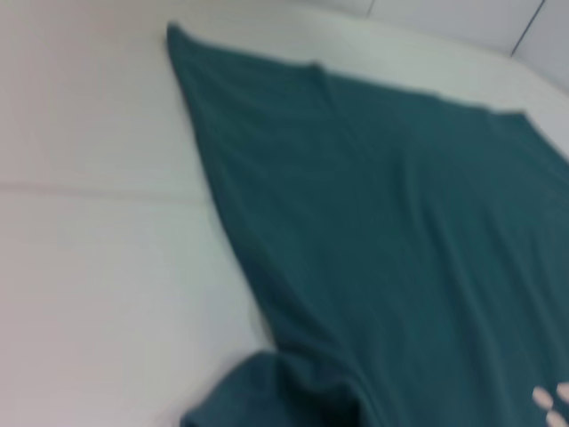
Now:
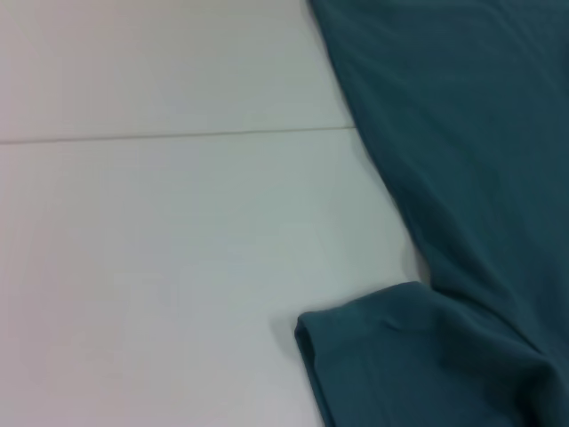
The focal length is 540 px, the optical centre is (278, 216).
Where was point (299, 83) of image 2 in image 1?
[164, 161]
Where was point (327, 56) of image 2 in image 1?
[192, 142]
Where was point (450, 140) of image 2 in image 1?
[294, 221]
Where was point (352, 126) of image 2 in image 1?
[210, 202]
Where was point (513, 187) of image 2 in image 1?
[343, 263]
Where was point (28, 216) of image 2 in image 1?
out of view
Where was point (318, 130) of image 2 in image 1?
[179, 203]
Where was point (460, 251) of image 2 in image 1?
[296, 313]
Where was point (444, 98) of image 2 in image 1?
[290, 187]
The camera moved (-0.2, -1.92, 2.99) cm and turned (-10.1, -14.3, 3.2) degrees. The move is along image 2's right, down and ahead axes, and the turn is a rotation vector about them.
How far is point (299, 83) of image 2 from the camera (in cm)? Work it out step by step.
Match in image 1: (164, 161)
Lens distortion: small
Corrected for the turn = (164, 161) rotated by (10.1, 14.3, -3.2) degrees = (294, 67)
Disparity in y = 67 − 83 = -16 px
Pixels from centre = 67 − 216 = -149 px
Depth = (focal length × move down − pixels from centre × move ahead) ÷ disparity = (540 × (-1.92) − (-149) × 2.99) ÷ (-16) = (-1036.8 − (-445.51)) ÷ (-16) = -591.29 ÷ (-16) = 37.0 cm
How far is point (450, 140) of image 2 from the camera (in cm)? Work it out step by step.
Match in image 1: (294, 221)
Lens distortion: small
Corrected for the turn = (294, 221) rotated by (10.1, 14.3, -3.2) degrees = (432, 118)
Disparity in y = 118 − 140 = -22 px
Pixels from centre = 118 − 216 = -98 px
Depth = (focal length × move down − pixels from centre × move ahead) ÷ disparity = (540 × (-1.92) − (-98) × 2.99) ÷ (-22) = (-1036.8 − (-293.02)) ÷ (-22) = -743.78 ÷ (-22) = 33.8 cm
